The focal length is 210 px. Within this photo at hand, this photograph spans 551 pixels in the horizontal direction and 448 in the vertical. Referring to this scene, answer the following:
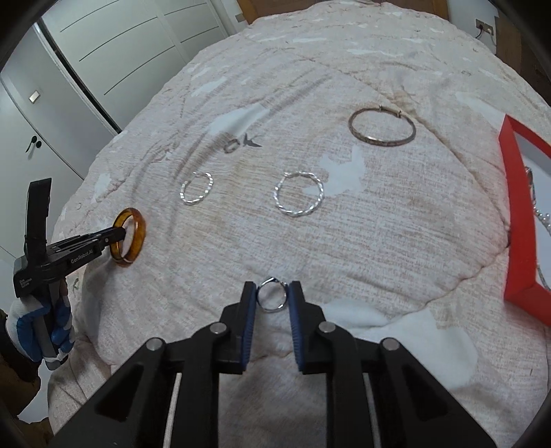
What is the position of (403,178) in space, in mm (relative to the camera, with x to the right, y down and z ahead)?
(100, -41, 136)

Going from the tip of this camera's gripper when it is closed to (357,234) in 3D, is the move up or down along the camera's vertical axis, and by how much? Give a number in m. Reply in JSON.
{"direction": "up", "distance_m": 0.035}

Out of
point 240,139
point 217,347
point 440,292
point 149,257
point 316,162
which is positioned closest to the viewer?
point 217,347

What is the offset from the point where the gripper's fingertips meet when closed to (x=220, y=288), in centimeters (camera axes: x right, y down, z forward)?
(-3.8, 0.4, 1.5)

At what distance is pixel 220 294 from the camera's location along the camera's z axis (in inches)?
5.63

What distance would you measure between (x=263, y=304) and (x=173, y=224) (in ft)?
0.420

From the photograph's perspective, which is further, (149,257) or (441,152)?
(149,257)

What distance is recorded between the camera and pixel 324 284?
0.403 feet

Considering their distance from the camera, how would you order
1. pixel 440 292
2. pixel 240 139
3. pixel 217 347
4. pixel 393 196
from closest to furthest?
pixel 217 347
pixel 440 292
pixel 393 196
pixel 240 139

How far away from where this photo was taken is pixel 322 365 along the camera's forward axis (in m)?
0.063

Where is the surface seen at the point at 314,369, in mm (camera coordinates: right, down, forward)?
(15, 50, 64)

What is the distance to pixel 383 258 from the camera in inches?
4.63

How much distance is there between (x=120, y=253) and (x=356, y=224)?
0.839ft

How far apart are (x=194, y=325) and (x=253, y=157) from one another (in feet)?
0.520

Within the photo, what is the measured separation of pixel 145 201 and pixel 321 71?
1.088 feet

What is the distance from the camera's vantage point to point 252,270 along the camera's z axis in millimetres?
143

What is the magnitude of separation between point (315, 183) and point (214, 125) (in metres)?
0.191

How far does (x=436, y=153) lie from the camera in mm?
135

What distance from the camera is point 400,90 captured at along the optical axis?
0.186 meters

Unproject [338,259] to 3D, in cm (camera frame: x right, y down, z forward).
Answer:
(4.1, 1.7, 12.7)

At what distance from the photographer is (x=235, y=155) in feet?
0.684

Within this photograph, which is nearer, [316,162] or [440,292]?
[440,292]

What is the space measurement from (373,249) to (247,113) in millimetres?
227

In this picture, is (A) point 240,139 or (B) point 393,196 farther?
(A) point 240,139

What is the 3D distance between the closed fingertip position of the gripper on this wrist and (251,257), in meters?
0.031

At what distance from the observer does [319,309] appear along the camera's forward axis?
9.2 cm

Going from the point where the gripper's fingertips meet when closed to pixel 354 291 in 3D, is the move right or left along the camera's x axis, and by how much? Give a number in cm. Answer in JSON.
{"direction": "right", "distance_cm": 4.7}
